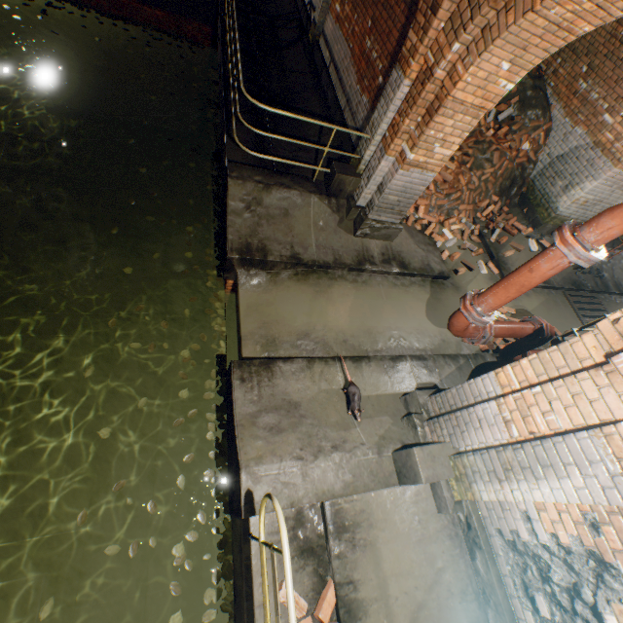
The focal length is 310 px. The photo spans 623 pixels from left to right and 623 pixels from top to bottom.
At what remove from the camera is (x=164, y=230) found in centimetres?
1031

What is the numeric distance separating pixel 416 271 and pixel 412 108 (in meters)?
2.73

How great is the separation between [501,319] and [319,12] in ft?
26.8

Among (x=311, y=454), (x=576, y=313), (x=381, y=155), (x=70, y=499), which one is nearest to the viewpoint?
(x=311, y=454)

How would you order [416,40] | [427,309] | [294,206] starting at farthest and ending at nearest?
[427,309] → [294,206] → [416,40]

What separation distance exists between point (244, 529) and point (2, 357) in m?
8.13

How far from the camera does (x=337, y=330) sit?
485 cm

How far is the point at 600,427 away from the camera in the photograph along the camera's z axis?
7.01 feet

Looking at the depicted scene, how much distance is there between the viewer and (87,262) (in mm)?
9289

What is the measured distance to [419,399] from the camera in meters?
4.04

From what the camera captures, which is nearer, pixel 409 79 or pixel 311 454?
pixel 311 454

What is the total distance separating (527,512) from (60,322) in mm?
10111

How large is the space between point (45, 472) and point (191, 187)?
30.4 ft

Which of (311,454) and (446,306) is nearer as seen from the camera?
(311,454)

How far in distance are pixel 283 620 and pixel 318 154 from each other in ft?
22.4

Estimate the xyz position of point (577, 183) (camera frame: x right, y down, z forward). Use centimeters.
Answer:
(597, -287, 698)

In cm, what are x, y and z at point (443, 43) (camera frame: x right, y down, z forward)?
(158, -321, 372)

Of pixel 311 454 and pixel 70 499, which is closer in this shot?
pixel 311 454

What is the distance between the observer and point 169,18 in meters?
8.97

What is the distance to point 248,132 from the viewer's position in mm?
6203

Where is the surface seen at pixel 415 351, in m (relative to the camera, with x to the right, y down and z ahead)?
(1.72, 0.67, 5.17)

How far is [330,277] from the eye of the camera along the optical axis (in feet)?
17.5

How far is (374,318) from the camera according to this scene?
17.1 ft
